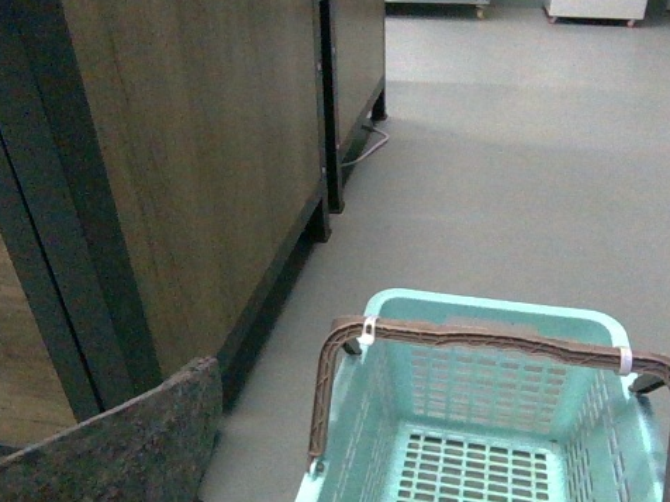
### Find the distance between the brown handle at (348, 326) and the camera. Answer in cm. Return JSON.
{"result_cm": 44.5}

### How far is the brown handle at (348, 326) laterally from where the fingertips are in cm? Return JSON. Count right as positive.
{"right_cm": -4.2}

